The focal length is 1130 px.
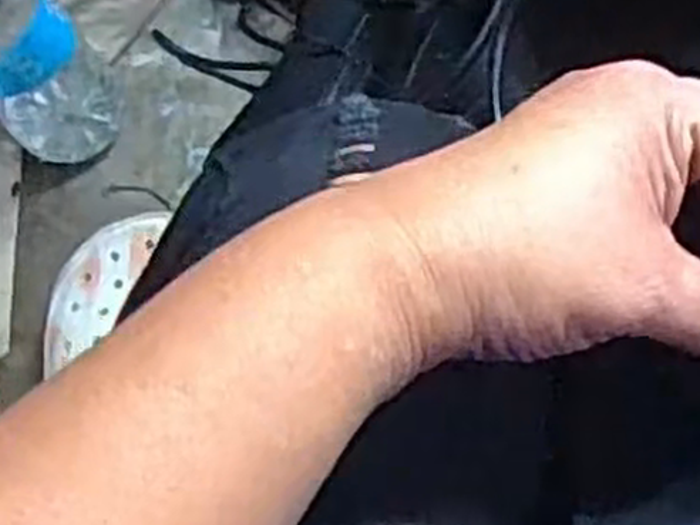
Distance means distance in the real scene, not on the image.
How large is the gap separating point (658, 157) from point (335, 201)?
7.7 centimetres

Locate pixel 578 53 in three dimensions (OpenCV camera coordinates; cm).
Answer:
(14.7, -13.5, 72.4)

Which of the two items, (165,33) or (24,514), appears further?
(165,33)

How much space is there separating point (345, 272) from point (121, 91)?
22.44 inches

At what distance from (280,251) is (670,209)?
3.75 inches

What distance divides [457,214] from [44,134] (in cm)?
57.5

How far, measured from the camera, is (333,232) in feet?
0.82

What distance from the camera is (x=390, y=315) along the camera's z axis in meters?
0.25

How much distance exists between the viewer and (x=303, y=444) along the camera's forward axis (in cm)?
24.0

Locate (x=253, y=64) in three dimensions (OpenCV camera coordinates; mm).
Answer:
(-67, -138, 791)

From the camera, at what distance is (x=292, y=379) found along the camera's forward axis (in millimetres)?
235

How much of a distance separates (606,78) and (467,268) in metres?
0.06

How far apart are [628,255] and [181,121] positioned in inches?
21.98

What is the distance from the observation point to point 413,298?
0.25 meters

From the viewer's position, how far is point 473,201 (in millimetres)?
253

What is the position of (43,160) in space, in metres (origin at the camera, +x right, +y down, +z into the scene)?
(-0.206, -0.069, 0.770)

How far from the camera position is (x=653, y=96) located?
0.27m

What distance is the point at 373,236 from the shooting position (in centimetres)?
24.9

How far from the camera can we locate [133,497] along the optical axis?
0.718 feet
